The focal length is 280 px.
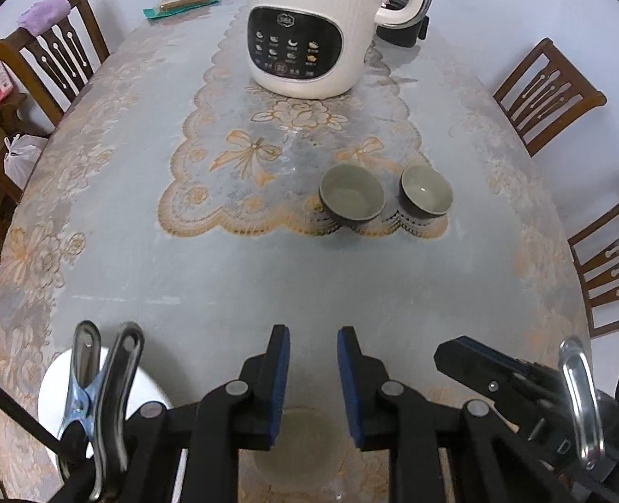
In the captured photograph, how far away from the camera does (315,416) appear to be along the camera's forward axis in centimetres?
19.0

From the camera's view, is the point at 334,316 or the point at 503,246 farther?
the point at 503,246

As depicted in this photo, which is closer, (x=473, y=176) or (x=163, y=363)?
(x=163, y=363)

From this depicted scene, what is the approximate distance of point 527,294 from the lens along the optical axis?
260mm

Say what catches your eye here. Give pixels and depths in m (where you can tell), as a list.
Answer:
- grey-green ceramic bowl [297, 449]
- cream electric kettle [318, 25]: 0.221 m
- lace-patterned tablecloth [184, 269]

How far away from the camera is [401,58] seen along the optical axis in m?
0.436

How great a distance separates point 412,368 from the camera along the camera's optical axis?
8.43 inches

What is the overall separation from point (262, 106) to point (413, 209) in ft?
0.725

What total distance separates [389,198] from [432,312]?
0.123 metres

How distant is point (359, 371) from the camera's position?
86 millimetres

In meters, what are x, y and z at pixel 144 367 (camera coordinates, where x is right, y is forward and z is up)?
(-0.135, 0.187, -0.093)

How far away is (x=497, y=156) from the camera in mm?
352

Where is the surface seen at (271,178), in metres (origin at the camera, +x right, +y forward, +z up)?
(-0.037, 0.273, 0.072)

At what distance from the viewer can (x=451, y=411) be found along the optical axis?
6.4 cm

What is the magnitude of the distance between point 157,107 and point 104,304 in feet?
0.865

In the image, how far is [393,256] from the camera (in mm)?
255

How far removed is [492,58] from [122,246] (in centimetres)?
148.4

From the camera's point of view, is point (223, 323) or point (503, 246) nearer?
point (223, 323)
